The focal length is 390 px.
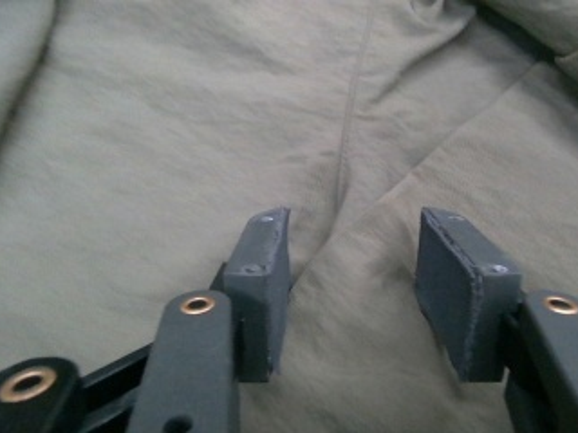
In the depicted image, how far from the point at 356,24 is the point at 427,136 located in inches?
2.70

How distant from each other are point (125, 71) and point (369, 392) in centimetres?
15.3

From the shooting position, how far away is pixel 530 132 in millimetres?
134

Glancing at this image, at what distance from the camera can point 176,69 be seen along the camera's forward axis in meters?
0.164

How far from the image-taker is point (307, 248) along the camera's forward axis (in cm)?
10.2

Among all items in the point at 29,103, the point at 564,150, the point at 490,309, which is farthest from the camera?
the point at 29,103

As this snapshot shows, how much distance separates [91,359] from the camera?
0.109 m

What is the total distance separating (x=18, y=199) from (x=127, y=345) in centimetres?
6.9

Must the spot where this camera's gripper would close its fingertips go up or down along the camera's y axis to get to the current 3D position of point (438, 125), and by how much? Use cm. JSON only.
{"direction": "up", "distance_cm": 4.0}

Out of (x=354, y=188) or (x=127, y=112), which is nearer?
(x=354, y=188)

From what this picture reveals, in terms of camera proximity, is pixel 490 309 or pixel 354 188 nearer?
pixel 490 309

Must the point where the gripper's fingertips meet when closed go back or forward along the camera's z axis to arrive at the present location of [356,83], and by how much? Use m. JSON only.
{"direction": "forward", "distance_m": 0.038}

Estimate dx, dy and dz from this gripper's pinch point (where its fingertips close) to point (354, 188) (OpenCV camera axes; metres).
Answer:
(0.002, -0.015, 0.010)

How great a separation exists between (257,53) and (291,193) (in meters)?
0.070

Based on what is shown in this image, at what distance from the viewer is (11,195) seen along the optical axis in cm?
14.3

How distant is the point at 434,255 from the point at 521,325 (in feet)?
0.078

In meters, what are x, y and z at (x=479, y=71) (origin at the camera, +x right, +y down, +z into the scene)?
(0.077, -0.059, 0.151)

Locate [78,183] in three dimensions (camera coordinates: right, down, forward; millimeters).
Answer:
(-72, -12, 142)

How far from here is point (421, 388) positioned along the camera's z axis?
0.270ft

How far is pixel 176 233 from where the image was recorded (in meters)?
0.128

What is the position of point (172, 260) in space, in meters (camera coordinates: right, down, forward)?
(-0.035, 0.014, 0.124)

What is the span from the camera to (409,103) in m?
0.145

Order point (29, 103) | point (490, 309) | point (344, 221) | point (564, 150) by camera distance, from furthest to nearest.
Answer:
point (29, 103)
point (564, 150)
point (344, 221)
point (490, 309)

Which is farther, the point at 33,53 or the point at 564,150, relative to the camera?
the point at 33,53

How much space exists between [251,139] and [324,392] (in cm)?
9.0

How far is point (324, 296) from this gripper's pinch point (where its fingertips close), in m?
0.024

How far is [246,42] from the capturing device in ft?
0.551
